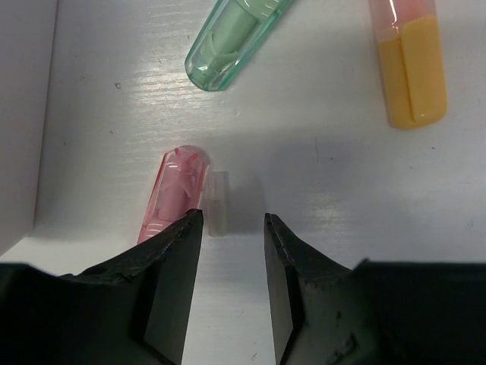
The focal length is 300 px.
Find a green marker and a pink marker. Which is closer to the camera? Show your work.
Green marker: pixel (237, 26), depth ~ 12.5 cm
Pink marker: pixel (176, 193), depth ~ 15.0 cm
Comparison: 12.5 < 15.0
Answer: green marker
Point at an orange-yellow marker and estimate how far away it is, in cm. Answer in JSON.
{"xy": [405, 23], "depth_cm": 12.0}
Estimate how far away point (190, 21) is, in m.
0.133
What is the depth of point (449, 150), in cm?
15.0
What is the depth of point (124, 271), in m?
0.074
